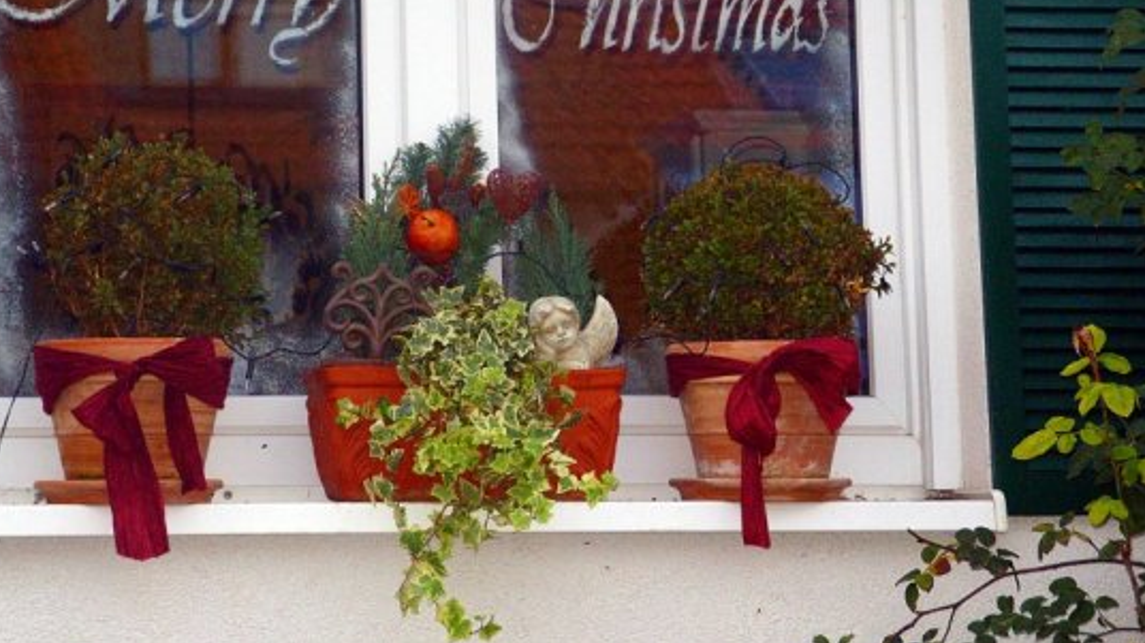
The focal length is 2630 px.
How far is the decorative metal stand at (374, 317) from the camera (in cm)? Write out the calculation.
Opposite edges: (324, 309), (427, 309)
Actual span ≈ 16.6 cm
Span in pixels = 427 - 324 = 103 px
Distance = focal length * actual span / span in pixels = 2630 * 16.6 / 103 = 423.9 cm
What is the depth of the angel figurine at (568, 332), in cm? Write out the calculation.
Opposite edges: (529, 327), (619, 327)
Actual span ≈ 14.4 cm
Span in pixels = 619 - 529 = 90 px
Distance = focal length * actual span / span in pixels = 2630 * 14.4 / 90 = 420.8 cm
